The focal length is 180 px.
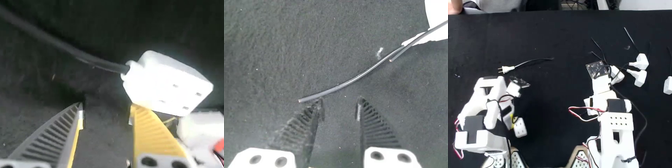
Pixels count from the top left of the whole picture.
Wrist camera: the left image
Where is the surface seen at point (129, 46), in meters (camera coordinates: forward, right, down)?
(0.107, 0.011, -0.022)

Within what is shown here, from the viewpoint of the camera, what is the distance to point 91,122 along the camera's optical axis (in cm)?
14.3

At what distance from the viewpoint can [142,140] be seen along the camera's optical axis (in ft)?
0.304

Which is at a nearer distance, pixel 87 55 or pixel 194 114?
pixel 87 55

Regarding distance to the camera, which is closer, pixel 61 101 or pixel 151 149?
pixel 151 149

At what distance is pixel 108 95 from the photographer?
0.129m

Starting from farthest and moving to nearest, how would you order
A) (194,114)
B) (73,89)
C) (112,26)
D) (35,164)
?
1. (194,114)
2. (73,89)
3. (112,26)
4. (35,164)

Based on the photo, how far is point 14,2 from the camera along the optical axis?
0.077 meters

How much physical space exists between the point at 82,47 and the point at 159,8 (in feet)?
0.151

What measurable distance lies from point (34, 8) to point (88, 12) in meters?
0.025

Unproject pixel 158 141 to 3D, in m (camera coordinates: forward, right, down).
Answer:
(0.091, 0.023, 0.028)

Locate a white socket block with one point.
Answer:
(167, 85)

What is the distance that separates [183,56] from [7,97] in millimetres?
116

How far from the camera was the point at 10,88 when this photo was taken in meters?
0.105

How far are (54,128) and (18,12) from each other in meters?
0.060

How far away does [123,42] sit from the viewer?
0.343 ft

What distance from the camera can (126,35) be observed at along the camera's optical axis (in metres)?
0.102

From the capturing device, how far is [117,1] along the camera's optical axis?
0.089 m
